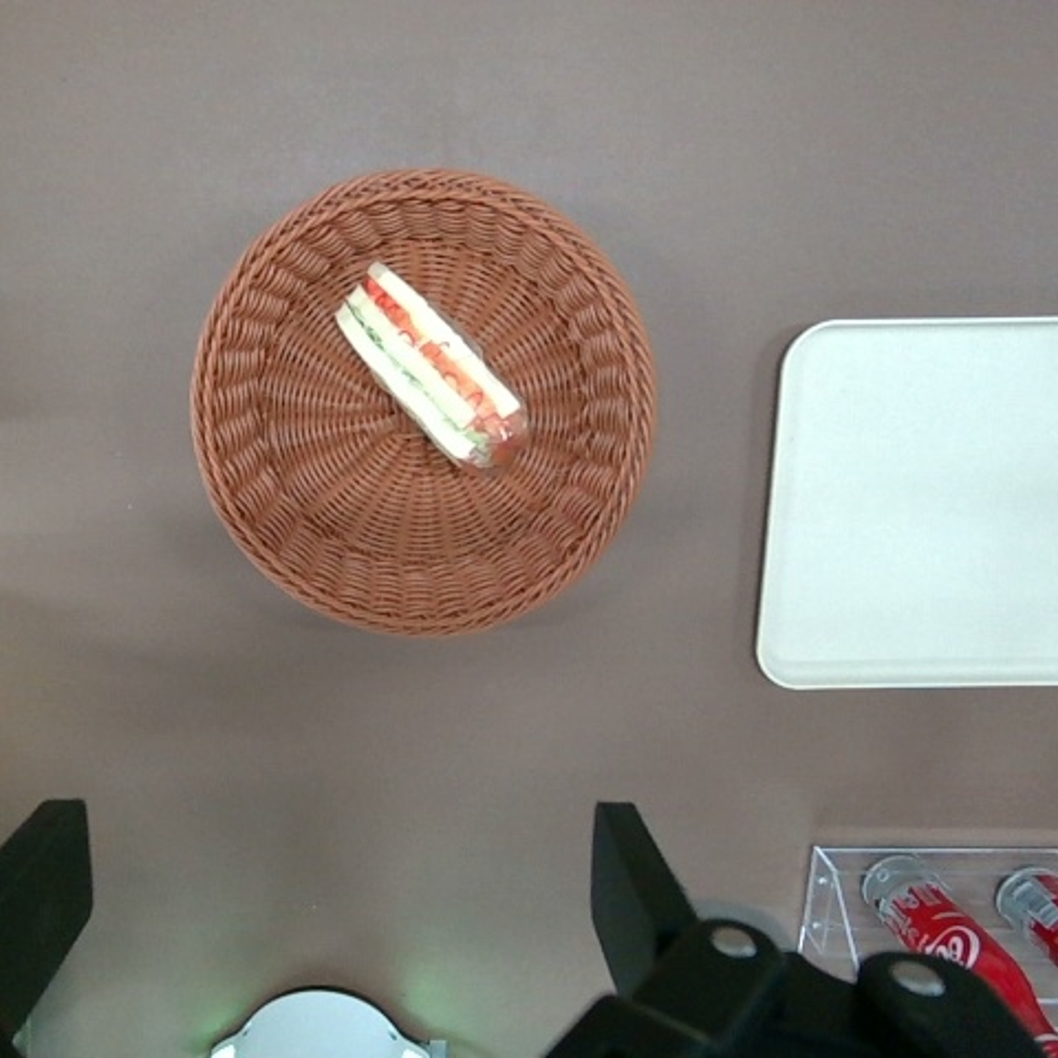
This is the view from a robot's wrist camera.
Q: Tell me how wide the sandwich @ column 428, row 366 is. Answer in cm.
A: around 5.1 cm
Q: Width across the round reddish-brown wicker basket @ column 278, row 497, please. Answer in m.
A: around 0.294 m
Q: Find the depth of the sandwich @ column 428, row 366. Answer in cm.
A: around 49.2 cm
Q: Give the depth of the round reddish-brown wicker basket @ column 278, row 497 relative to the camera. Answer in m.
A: around 0.594 m
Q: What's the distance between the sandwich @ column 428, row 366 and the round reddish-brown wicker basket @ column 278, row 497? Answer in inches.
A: around 6.3 in
